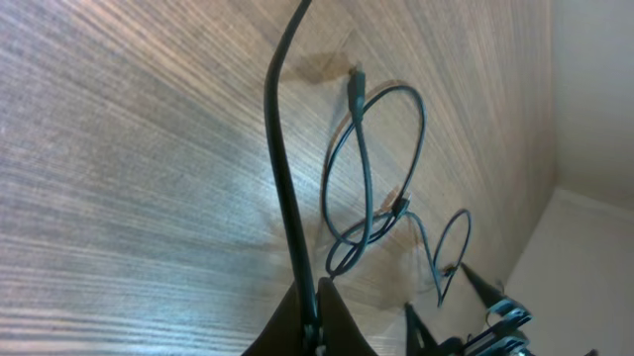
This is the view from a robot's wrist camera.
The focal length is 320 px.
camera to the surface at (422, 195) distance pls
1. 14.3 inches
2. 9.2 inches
1
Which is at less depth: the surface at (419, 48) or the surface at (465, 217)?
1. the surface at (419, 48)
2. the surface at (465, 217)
1
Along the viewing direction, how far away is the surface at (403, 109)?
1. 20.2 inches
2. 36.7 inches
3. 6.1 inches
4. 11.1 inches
4
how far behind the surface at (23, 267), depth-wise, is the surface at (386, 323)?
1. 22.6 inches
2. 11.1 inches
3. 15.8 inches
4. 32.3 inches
2
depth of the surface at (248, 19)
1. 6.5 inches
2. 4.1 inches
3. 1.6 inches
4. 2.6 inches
1
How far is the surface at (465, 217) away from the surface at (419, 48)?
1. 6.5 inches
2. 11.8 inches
2
